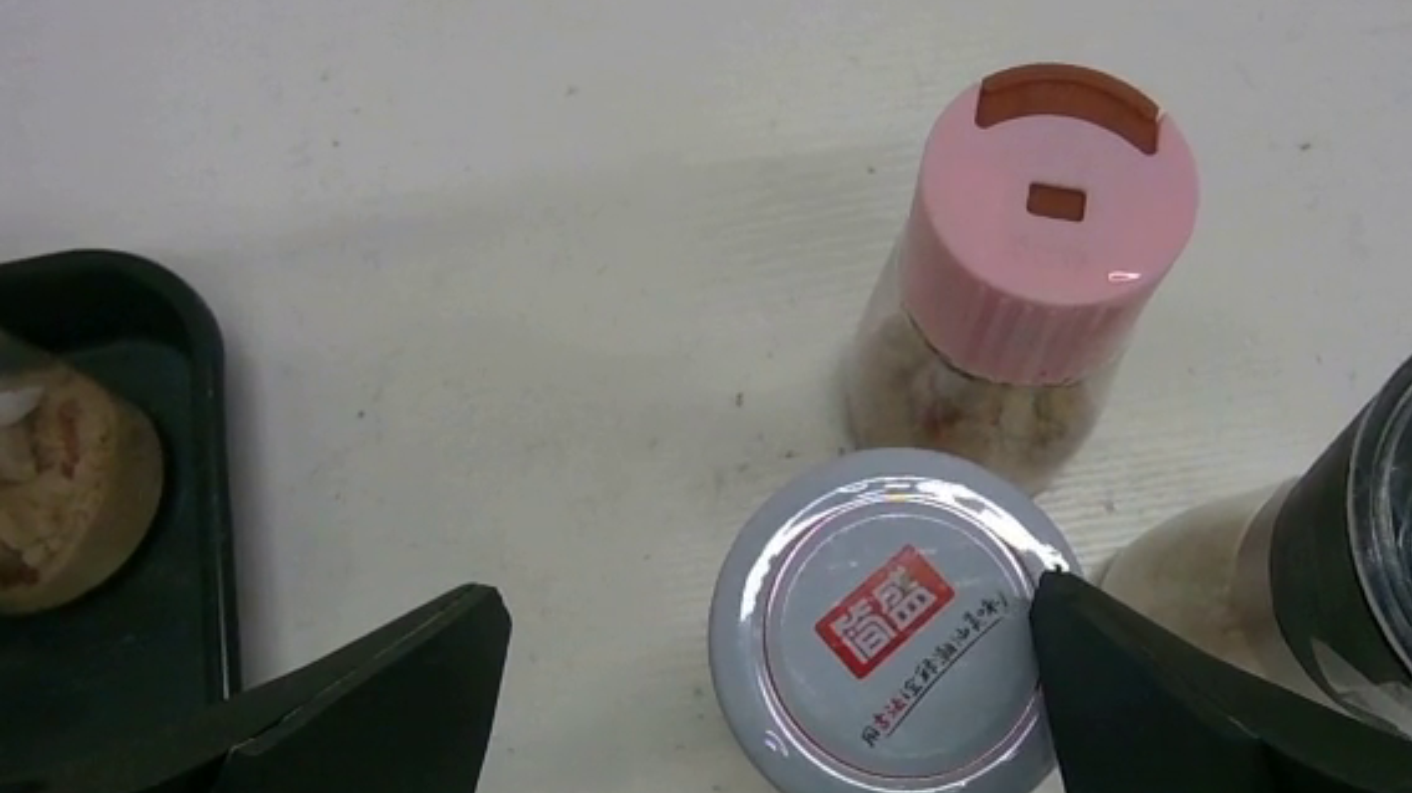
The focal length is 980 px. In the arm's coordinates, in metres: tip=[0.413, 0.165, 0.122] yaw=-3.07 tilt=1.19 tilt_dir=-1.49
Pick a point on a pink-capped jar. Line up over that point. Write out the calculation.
Pink-capped jar: pixel (1045, 222)
Going straight down, the gripper lands at: (769, 609)
Gap right in the picture ≈ 0.046 m
Gap up in the picture ≈ 0.061 m
Picture right, in the arm's axes = (cos(yaw), sin(yaw)) = (cos(-3.07), sin(-3.07)) = (-0.997, -0.072)
Picture up, in the arm's axes = (-sin(yaw), cos(yaw)) = (0.072, -0.997)
Move = gap right * picture right + gap up * picture up = 0.046 * (-0.997, -0.072) + 0.061 * (0.072, -0.997) = (-0.041, -0.064) m
New position = tip + move = (0.413, 0.165) + (-0.041, -0.064) = (0.372, 0.101) m
Distance to move = sqrt((-0.041)^2 + (-0.064)^2) = 0.076 m
Lined up to begin with (within 0.02 m)? 0.076 >= 0.02, so no
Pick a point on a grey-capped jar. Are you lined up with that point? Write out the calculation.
Grey-capped jar: pixel (891, 640)
Going straight down, the gripper lands at: (769, 609)
Gap right in the picture ≈ 0.020 m
Gap up in the picture ≈ -0.005 m
Picture right, in the arm's axes = (cos(yaw), sin(yaw)) = (cos(-3.07), sin(-3.07)) = (-0.997, -0.072)
Picture up, in the arm's axes = (-sin(yaw), cos(yaw)) = (0.072, -0.997)
Move = gap right * picture right + gap up * picture up = 0.020 * (-0.997, -0.072) + (-0.005) * (0.072, -0.997) = (-0.020, 0.004) m
New position = tip + move = (0.413, 0.165) + (-0.020, 0.004) = (0.393, 0.169) m
Distance to move = sqrt((-0.020)^2 + 0.004^2) = 0.02040 m
Lined up (within 0.02 m)? 0.02040 >= 0.02, so no
